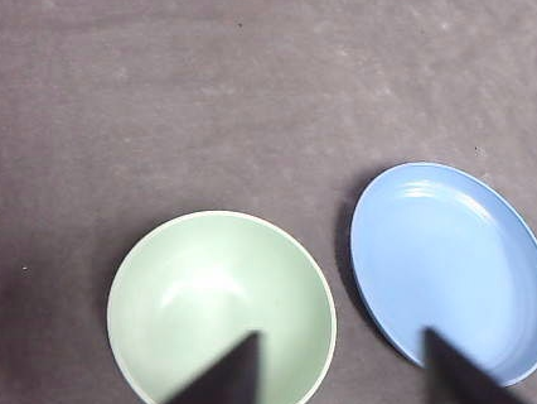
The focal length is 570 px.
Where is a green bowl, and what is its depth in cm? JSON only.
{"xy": [214, 277], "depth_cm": 39.8}
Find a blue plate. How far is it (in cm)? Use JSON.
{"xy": [448, 258], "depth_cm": 49.8}
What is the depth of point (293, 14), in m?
0.580
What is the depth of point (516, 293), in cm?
50.9
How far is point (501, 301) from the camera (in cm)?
50.0
